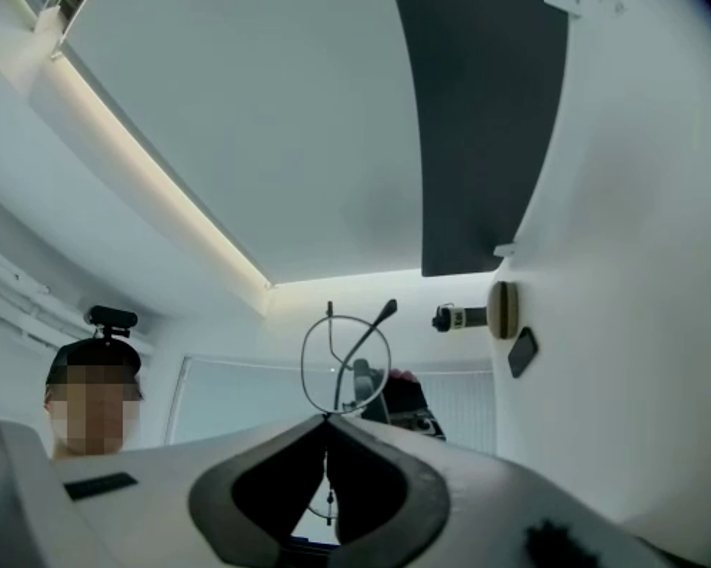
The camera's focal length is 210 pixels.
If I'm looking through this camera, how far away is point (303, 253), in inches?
36.9 in
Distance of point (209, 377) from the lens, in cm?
102.8 cm
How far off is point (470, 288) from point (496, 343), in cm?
28.4 cm
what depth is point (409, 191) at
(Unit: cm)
67.1 cm
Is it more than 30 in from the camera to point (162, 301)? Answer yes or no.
yes
